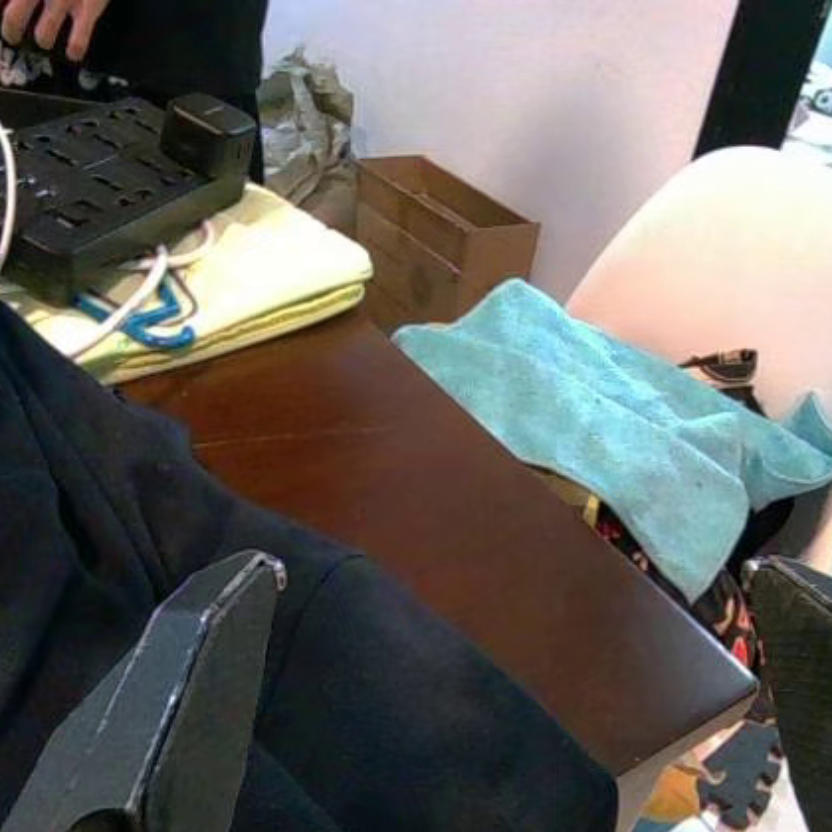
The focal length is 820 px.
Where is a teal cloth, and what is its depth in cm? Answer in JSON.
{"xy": [587, 407], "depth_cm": 52.1}
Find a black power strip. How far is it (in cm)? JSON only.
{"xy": [107, 193], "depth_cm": 43.3}
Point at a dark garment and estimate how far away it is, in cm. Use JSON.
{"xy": [18, 514], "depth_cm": 20.5}
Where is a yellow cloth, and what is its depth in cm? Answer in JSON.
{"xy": [278, 272], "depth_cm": 47.3}
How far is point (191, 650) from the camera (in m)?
0.082
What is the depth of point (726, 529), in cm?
54.2
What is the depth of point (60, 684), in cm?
19.0
